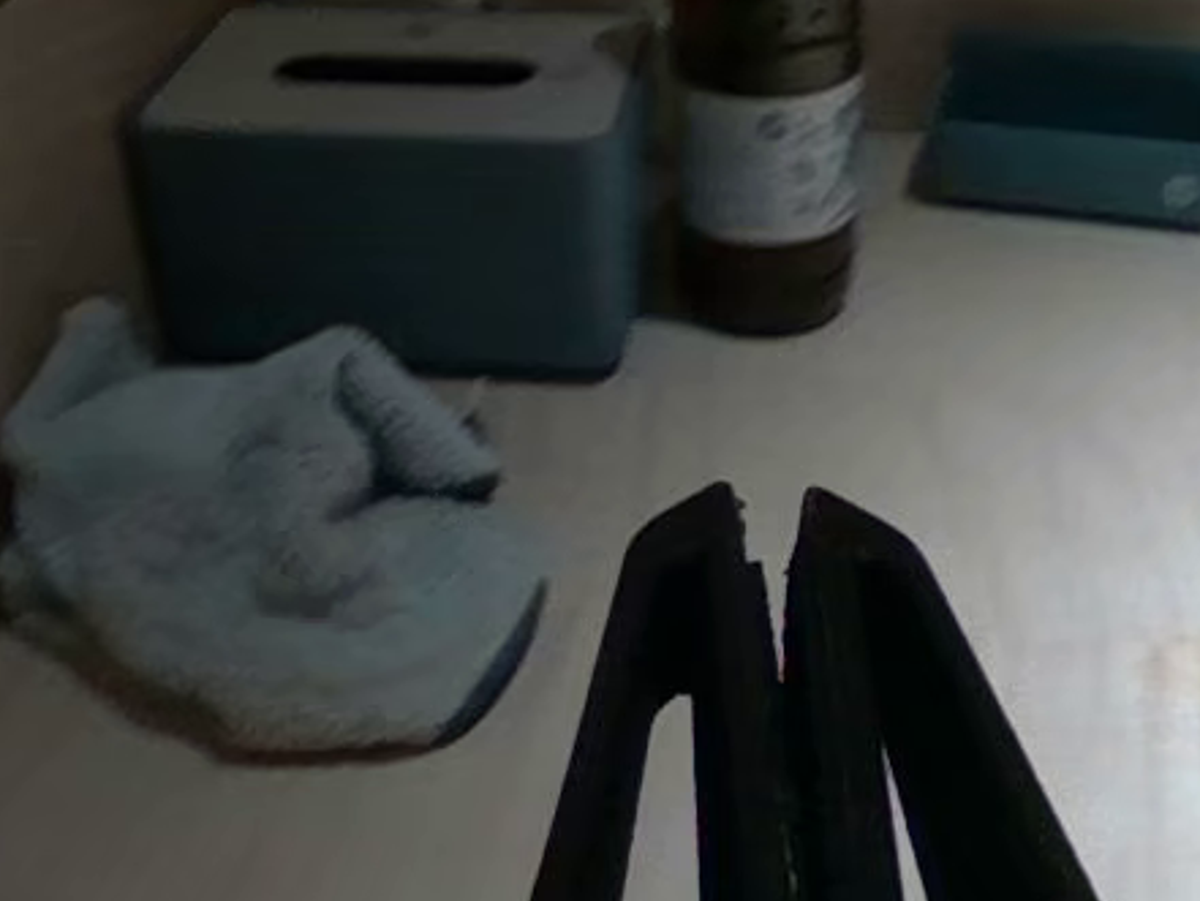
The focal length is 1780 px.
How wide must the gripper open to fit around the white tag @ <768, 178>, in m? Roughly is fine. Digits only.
0.06
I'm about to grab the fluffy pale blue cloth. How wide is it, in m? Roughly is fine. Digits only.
0.15
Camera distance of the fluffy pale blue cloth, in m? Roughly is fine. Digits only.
0.49
